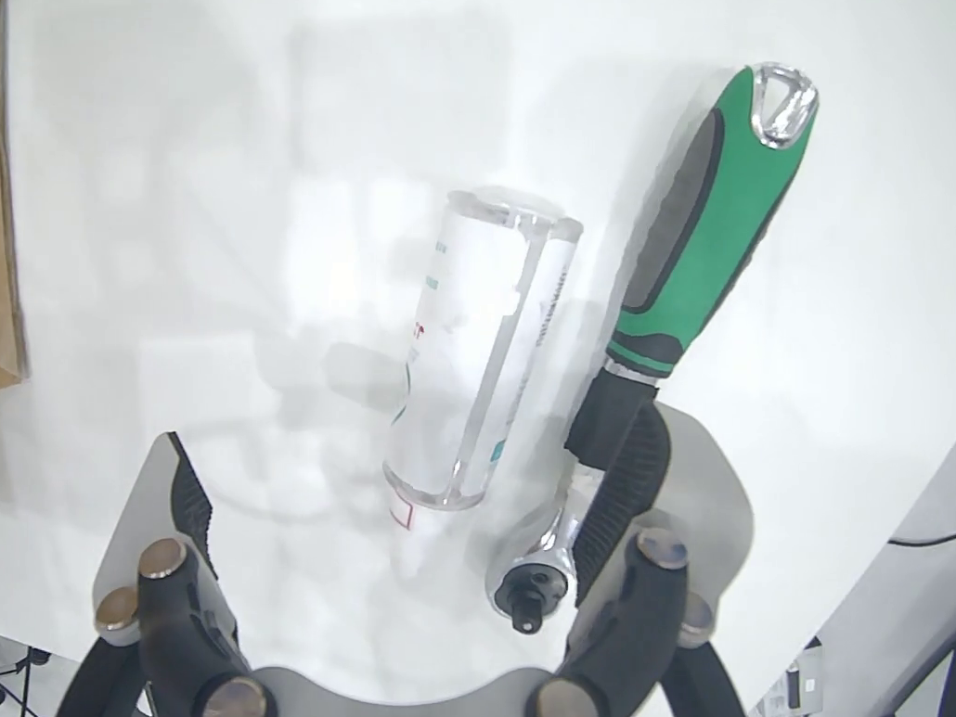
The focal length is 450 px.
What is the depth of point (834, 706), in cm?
88.5
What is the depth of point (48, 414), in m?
0.21
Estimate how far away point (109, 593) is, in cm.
8.0
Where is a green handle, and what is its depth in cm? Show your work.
Pixel: (726, 193)
Edges: (636, 370), (786, 70)
Size in pixels = sqrt((786 - 636)^2 + (370 - 70)^2) = 335 px
Actual size: about 8.8 cm
Distance from the camera = focal length * actual size / size in pixels = 450 * 8.8 / 335 = 11.8 cm
